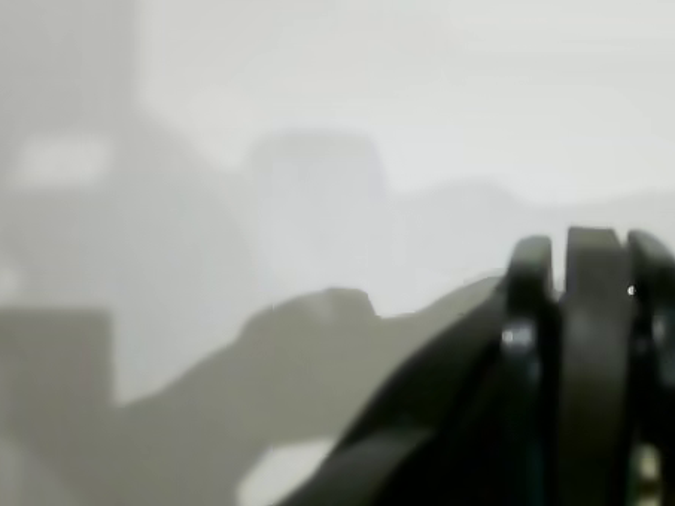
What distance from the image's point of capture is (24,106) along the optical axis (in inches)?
8.97

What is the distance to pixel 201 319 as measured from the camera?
224 mm

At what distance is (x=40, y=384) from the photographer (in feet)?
0.740

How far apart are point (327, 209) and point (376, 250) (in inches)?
0.65

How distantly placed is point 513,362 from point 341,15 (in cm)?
15.1

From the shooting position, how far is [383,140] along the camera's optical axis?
0.225m

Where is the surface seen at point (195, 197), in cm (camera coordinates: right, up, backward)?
(-3.3, 1.3, -22.5)

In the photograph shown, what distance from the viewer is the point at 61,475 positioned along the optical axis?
0.737ft

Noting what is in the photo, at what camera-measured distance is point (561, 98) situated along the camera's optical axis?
0.225 m

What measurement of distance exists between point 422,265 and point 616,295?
127 millimetres

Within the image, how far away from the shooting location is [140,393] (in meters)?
0.224

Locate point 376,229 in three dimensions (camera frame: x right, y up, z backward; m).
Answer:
(0.011, 0.006, -0.224)

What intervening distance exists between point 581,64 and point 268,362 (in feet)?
0.387

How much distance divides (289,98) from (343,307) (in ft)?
0.182

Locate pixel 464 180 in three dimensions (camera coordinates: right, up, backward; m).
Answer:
(0.035, 0.020, -0.224)

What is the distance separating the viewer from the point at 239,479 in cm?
22.1

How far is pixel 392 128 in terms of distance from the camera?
225 mm

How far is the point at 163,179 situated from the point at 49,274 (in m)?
0.035
